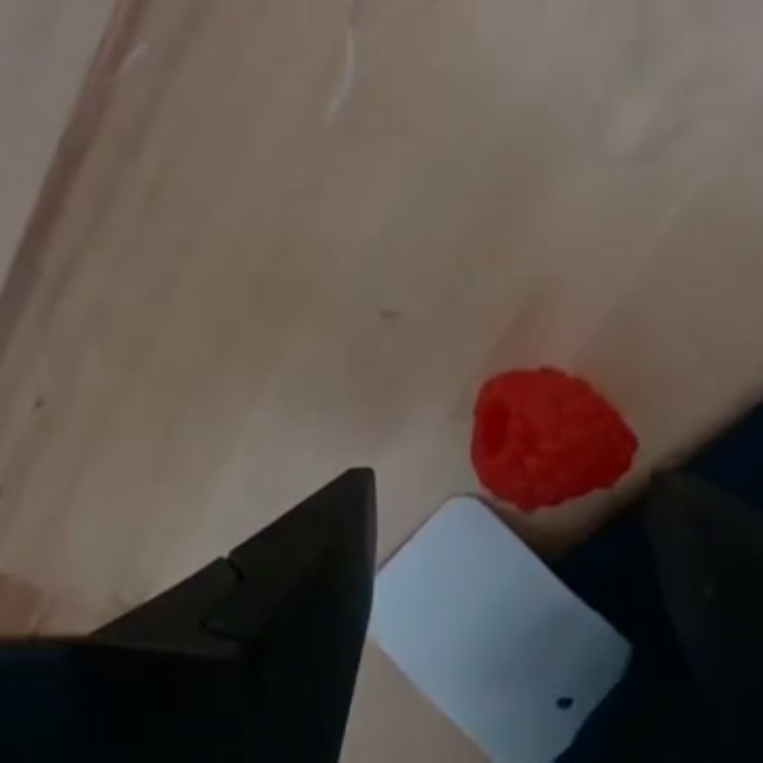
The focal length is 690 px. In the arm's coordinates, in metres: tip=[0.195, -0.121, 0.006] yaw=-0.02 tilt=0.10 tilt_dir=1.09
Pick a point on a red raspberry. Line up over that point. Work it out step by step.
Red raspberry: at (554, 441)
Where the gripper would land: (508, 483)
Error right in the picture ≈ 0.008 m
Error up in the picture ≈ 0.008 m
Picture right, in the arm's axes = (cos(yaw), sin(yaw)) = (cos(-0.02), sin(-0.02)) = (1.000, -0.020)
Picture up, in the arm's axes = (-sin(yaw), cos(yaw)) = (0.020, 1.000)
Move = error right × picture right + error up × picture up = 0.008 × (1.000, -0.020) + 0.008 × (0.020, 1.000) = (0.008, 0.008) m
Goal = tip + move = (0.195, -0.121) + (0.008, 0.008) = (0.203, -0.113) m
Length of the move = √(0.008² + 0.008²) = 0.011 m
Lined up before moving (within 0.02 m)? 0.011 < 0.02, so yes
